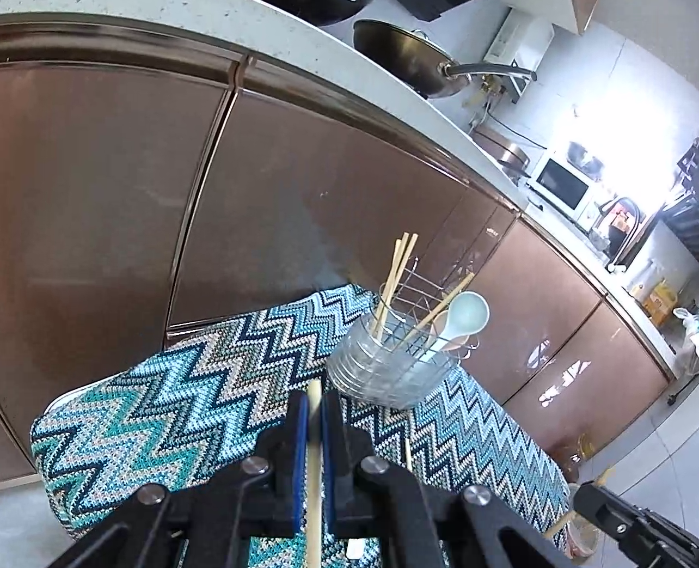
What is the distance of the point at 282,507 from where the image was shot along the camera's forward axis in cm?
6.1

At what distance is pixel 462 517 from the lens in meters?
0.06

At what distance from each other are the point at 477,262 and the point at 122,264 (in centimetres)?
114.0

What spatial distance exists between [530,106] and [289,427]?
79.15 inches

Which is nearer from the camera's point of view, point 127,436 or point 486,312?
point 127,436

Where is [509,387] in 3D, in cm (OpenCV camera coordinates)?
(66.4, 40.5, 120.8)

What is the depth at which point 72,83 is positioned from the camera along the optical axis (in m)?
0.14

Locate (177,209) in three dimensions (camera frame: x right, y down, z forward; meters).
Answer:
(-0.163, -0.074, 0.285)

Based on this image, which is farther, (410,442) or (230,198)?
(410,442)

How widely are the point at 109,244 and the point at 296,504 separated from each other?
296mm

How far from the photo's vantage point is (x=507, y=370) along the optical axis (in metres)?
1.21

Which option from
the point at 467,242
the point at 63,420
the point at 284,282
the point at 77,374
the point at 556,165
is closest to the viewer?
the point at 63,420

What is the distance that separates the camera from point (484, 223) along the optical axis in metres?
0.92

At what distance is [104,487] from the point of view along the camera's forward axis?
0.553 feet

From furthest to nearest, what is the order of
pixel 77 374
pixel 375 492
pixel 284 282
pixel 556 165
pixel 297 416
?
pixel 556 165, pixel 284 282, pixel 77 374, pixel 297 416, pixel 375 492

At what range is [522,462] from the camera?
45.2 centimetres

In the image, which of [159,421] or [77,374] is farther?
[77,374]

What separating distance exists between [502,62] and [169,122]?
5.179 ft

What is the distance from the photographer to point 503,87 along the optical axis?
4.640 feet

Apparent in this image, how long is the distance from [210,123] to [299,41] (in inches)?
4.31

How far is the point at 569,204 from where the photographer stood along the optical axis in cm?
141.5

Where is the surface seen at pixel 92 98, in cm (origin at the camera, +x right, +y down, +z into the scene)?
(-18.0, -14.3, 16.1)

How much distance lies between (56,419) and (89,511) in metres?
0.09
